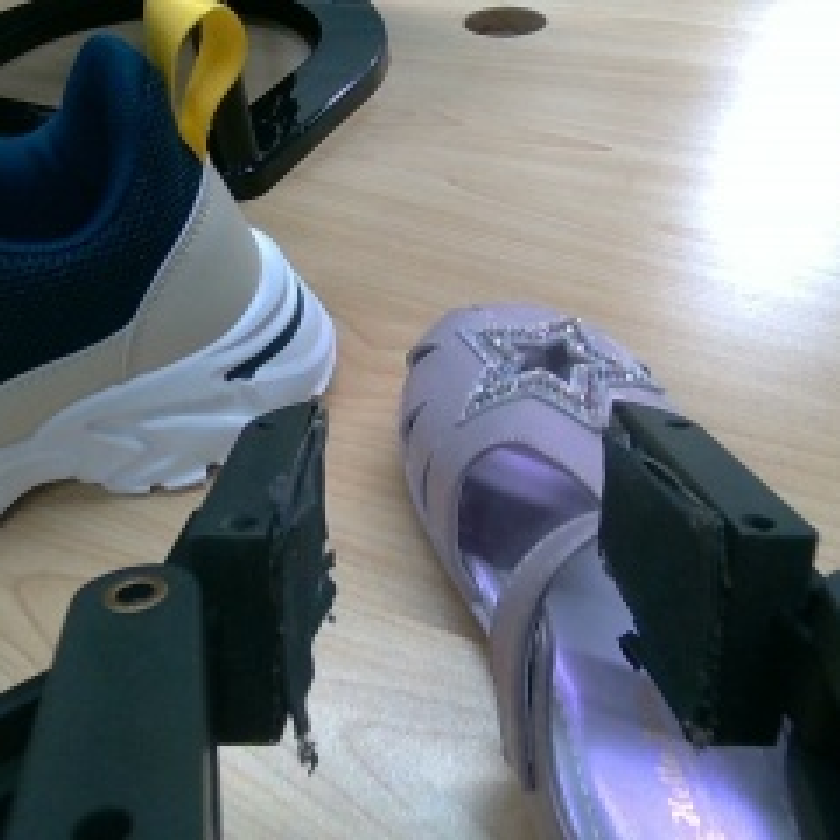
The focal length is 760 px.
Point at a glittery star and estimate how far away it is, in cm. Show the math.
Location: (547, 362)
Endpoints: (484, 372), (649, 372)
Size in pixels = 649 − 484 = 165 px
Actual size ≈ 4.0 cm
Depth = focal length × actual size / size in pixels = 760 × 4.0 / 165 = 18.4 cm
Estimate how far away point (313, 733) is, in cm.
16.9
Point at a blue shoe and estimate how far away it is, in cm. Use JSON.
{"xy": [8, 316], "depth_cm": 16.7}
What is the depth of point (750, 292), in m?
0.266
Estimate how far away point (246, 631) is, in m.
0.075
